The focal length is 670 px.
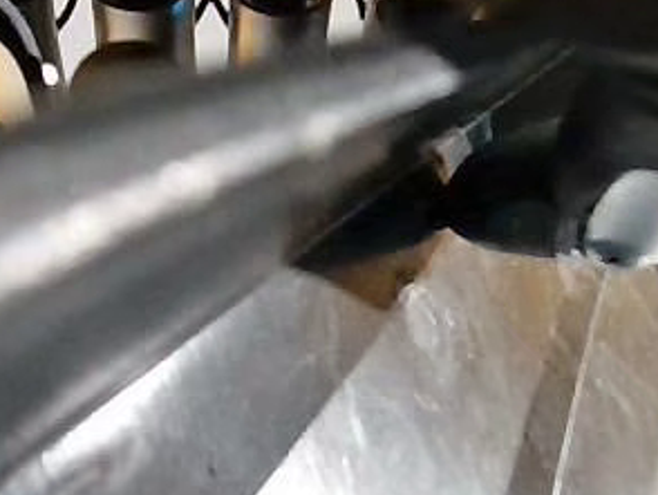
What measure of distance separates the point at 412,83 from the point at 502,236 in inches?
1.32

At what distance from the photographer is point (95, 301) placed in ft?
0.167

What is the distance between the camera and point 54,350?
0.164 feet

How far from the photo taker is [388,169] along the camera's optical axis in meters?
0.114

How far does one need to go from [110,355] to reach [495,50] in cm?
8.1

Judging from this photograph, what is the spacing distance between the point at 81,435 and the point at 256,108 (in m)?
0.057

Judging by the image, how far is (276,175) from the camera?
75 millimetres

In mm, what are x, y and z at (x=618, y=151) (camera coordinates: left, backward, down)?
(-42, -112, -14)

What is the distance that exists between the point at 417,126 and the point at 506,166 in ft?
0.062

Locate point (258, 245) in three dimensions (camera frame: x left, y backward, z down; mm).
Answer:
(7, -69, 0)

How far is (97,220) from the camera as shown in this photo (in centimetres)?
4.9

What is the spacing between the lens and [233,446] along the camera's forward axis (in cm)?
11.5

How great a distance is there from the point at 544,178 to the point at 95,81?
78 millimetres

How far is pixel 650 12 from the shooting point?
0.081 m

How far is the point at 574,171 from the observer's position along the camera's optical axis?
11.7cm

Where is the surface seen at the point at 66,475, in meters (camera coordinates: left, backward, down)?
(0.037, -0.090, 0.032)

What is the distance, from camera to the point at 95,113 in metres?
0.054
